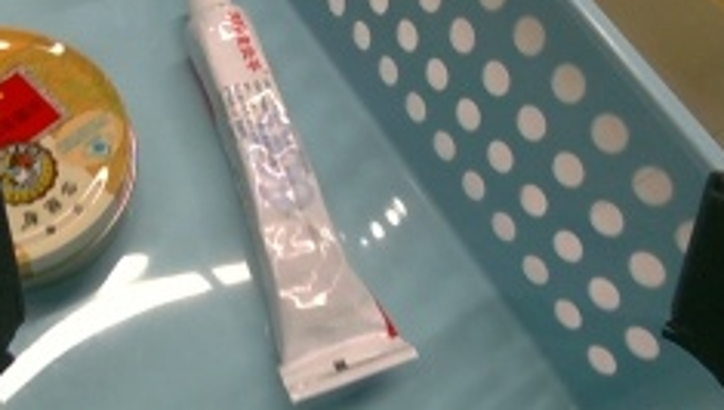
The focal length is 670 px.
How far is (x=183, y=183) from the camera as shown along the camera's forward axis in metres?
0.196

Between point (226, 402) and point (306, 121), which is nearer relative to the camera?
point (226, 402)

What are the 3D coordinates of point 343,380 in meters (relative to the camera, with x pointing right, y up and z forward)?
(-0.005, -0.044, 0.166)

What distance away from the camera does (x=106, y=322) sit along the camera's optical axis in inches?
6.72

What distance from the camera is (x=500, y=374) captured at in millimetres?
195

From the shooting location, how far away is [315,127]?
0.716ft

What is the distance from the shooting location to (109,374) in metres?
0.165

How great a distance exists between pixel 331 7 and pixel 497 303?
0.354 ft

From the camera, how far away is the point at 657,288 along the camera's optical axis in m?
0.160

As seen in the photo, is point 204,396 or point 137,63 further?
point 137,63

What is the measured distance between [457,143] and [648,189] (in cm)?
5.8

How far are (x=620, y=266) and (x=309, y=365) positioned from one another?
0.263 ft

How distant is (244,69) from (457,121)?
0.208 feet

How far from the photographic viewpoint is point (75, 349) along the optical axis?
0.542 feet

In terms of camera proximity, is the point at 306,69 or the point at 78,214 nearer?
the point at 78,214

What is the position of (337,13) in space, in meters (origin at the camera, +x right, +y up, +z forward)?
(-0.009, 0.061, 0.219)

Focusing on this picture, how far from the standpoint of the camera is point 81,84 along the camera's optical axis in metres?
0.174
